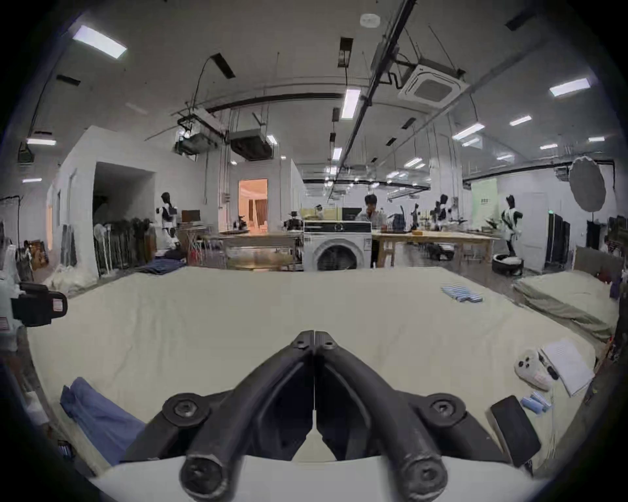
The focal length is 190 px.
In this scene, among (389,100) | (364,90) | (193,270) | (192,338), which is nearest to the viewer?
(192,338)

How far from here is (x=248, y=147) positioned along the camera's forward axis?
508.8 cm

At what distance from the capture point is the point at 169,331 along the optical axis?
1.328ft

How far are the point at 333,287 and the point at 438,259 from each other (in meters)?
4.041

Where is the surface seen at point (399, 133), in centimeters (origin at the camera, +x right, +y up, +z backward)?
(412.5, 571.4, -722.8)

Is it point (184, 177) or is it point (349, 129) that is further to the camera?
point (349, 129)

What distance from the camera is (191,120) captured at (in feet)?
12.456

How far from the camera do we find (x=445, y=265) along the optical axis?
3.394m

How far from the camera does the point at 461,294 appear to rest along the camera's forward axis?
621mm

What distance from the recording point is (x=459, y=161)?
16.559 ft

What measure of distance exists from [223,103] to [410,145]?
775.7cm

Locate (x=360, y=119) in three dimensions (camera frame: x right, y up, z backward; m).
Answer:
(1.264, 3.582, -4.126)

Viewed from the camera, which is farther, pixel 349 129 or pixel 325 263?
pixel 349 129

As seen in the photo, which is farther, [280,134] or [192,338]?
[280,134]

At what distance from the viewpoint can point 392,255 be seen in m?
2.644

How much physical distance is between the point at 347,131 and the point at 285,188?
446.7cm

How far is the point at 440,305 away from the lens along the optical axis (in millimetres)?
573

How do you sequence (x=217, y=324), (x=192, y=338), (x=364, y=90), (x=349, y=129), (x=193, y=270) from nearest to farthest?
1. (x=192, y=338)
2. (x=217, y=324)
3. (x=193, y=270)
4. (x=364, y=90)
5. (x=349, y=129)

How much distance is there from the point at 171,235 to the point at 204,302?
3685mm

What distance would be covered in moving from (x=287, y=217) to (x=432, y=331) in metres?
6.422

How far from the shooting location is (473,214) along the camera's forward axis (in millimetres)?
3907

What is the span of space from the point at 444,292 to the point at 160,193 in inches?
236.67

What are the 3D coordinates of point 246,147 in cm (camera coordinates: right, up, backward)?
(-212.8, 329.1, -506.1)
